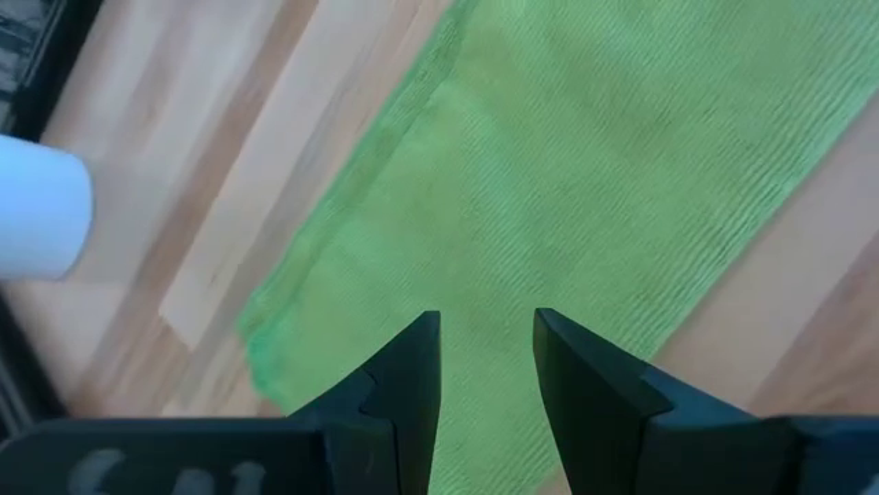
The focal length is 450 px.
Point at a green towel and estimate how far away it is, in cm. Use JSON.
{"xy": [599, 132], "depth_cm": 16.5}
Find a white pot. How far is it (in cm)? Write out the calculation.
Position in the image: (47, 204)
Opposite edges: (46, 146), (46, 278)
Size in the image = 278 − 146 = 132 px
True size ≈ 9.3 cm
Depth = focal length × true size ÷ size in the image = 450 × 9.3 ÷ 132 = 31.7 cm
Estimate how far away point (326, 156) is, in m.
0.225
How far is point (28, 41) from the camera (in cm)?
33.8
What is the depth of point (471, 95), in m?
0.192
